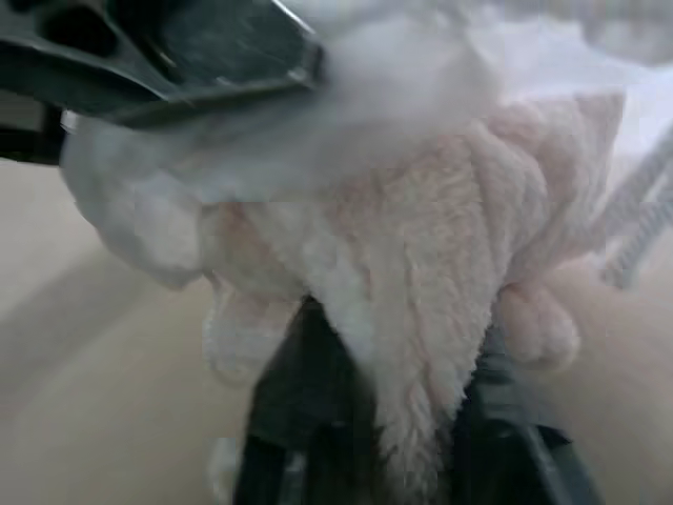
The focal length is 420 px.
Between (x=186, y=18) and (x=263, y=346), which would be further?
(x=263, y=346)

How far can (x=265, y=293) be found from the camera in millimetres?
89

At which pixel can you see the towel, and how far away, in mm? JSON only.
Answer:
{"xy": [421, 306], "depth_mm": 59}

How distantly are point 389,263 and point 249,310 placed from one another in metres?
0.047

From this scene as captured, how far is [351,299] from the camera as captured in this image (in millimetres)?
63

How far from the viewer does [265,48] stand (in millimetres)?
64

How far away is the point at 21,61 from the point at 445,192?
68 mm

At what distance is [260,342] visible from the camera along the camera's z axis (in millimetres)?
97

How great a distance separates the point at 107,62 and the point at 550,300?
0.332ft

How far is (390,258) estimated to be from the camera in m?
0.061

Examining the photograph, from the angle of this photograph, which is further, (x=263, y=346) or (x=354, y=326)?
(x=263, y=346)

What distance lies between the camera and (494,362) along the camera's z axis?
0.060 meters

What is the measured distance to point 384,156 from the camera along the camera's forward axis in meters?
0.064

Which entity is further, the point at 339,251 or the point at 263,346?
the point at 263,346

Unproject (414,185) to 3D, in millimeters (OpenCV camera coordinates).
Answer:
(12, -10, 61)

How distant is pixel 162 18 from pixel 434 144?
48mm

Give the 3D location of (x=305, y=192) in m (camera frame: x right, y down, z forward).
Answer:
(-0.004, -0.010, 0.066)

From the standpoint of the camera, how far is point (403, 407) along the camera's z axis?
5.9 centimetres
